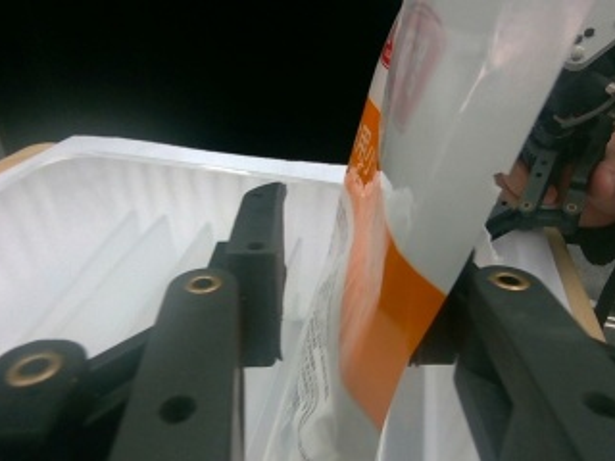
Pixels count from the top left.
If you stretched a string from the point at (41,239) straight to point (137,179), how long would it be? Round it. 6 centimeters
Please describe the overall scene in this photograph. A dark gripper in the foreground is positioned around an upright plastic package with orange and translucent white areas. Behind it is a white, ribbed tray-like container, and the background beyond is mostly black. At the right, part of a hand is visible beside another dark mechanical device.
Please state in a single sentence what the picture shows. The picture shows a plastic package with orange and white areas between the jaws of a dark gripper, in front of a white ribbed container.
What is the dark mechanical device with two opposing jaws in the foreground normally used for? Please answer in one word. Gripping
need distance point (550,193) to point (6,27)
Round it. 137 centimeters
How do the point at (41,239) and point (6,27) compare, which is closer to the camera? The point at (41,239)
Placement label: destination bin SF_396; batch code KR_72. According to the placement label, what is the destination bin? Bin SF_396
